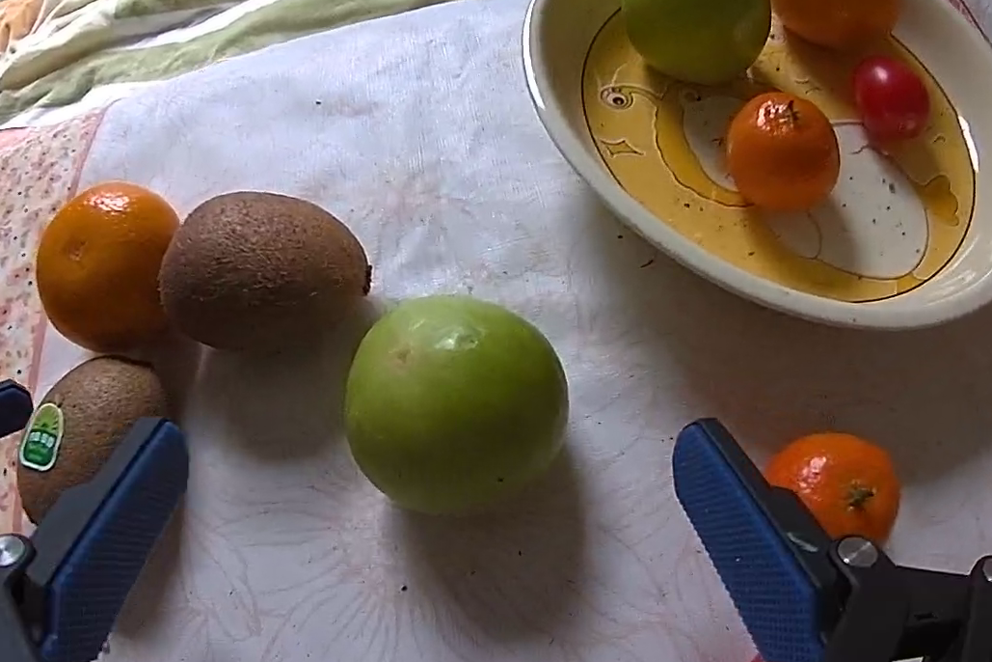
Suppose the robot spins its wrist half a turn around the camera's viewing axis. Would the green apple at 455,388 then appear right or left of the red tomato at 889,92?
right

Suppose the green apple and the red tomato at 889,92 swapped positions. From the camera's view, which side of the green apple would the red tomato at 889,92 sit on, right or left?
left

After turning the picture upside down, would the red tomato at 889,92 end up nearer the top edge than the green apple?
no

